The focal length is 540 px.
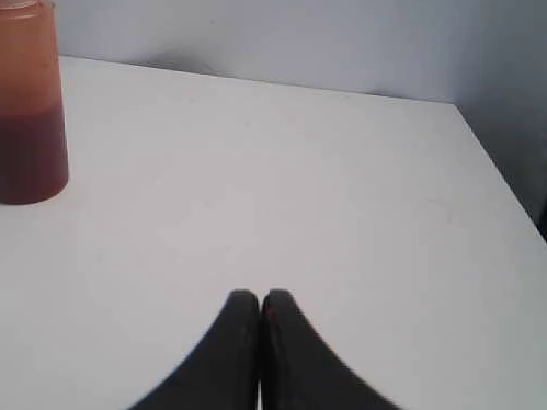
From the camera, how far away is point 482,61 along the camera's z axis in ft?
2.24

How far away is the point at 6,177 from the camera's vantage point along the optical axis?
16.16 inches

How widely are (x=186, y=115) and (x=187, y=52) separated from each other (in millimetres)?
141

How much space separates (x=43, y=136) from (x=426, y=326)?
0.31 m

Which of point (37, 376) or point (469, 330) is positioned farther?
point (469, 330)

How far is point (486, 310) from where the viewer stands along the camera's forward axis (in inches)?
15.65

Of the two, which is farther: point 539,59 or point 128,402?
point 539,59

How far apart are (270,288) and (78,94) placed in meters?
0.36

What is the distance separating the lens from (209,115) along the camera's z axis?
0.61m

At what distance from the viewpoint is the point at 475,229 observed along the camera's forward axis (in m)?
0.48

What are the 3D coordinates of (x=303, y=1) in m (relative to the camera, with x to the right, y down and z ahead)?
(0.036, -0.247, 0.661)

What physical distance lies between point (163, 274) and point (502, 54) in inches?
20.32

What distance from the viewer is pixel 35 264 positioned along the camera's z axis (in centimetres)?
37.2

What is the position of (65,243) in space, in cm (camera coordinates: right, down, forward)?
(-15.3, 2.9, 39.3)

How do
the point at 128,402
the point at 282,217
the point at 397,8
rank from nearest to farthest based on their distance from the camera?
the point at 128,402, the point at 282,217, the point at 397,8

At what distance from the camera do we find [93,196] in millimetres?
448

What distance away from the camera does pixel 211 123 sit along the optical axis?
0.59m

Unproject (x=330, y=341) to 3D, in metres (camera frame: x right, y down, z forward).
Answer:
(0.037, 0.088, 0.351)

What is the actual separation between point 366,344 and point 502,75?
47.4 cm

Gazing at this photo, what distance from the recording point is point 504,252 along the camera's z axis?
1.512 feet

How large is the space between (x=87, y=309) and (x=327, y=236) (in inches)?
7.78

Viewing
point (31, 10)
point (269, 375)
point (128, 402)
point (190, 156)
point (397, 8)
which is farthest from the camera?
point (397, 8)

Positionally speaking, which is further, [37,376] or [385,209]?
[385,209]
